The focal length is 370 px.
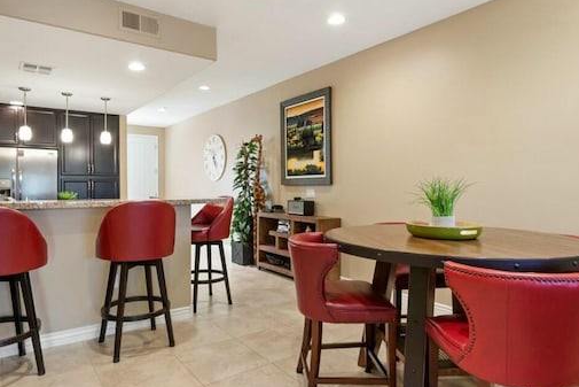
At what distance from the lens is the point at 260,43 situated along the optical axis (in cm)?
373

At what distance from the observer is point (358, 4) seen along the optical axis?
297 cm

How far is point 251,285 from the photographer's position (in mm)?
4270

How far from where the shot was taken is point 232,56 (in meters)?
4.10

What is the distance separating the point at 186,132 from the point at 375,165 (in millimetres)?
4976

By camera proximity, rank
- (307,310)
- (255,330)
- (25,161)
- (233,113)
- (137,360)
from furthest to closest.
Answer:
(233,113) > (25,161) > (255,330) > (137,360) > (307,310)

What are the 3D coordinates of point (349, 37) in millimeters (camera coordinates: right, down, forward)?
(579, -1539, 3641)

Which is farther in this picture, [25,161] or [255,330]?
[25,161]

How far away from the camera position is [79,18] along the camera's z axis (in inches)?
103

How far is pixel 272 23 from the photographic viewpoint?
3284 millimetres

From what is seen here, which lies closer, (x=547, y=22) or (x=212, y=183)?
(x=547, y=22)

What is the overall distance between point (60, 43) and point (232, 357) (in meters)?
2.75

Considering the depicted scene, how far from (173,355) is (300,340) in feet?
3.01

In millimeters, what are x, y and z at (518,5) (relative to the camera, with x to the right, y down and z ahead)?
(1706, -1408, 2841)

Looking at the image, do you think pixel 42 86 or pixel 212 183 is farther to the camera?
pixel 212 183

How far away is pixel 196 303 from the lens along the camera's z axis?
11.2 ft

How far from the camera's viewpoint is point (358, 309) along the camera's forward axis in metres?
1.81

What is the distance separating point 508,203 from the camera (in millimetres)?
2949

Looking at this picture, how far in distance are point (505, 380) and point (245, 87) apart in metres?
4.87

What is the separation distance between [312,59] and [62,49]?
2.56m

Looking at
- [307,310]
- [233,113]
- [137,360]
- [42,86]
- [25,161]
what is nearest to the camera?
[307,310]

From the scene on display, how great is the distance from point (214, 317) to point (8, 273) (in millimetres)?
1670

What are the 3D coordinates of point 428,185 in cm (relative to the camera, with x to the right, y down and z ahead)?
(126, -8, 345)
